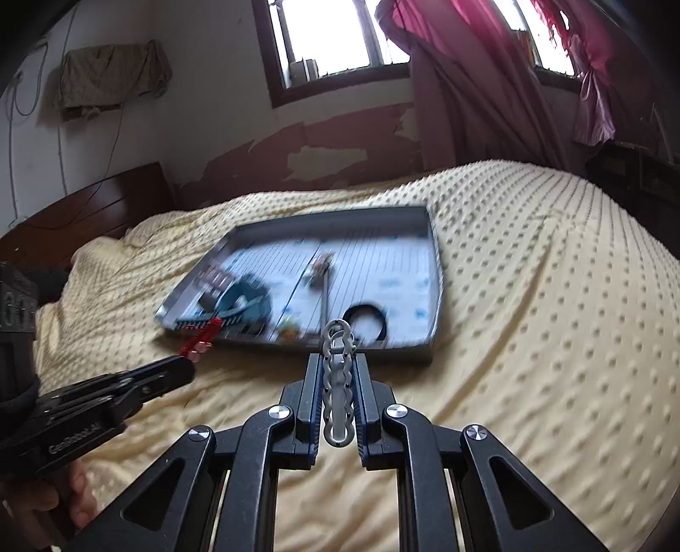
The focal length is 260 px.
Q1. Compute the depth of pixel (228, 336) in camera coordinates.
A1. It's roughly 23.7 cm from the lens.

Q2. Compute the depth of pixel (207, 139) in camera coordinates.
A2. It's roughly 112.0 cm from the lens.

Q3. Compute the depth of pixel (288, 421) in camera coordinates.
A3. It's roughly 7.4 cm from the lens.

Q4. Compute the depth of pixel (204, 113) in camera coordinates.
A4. It's roughly 103.2 cm from the lens.

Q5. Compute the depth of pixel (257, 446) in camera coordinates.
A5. It's roughly 6.1 cm from the lens.

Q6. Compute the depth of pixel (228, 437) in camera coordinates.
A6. It's roughly 6.9 cm from the lens.

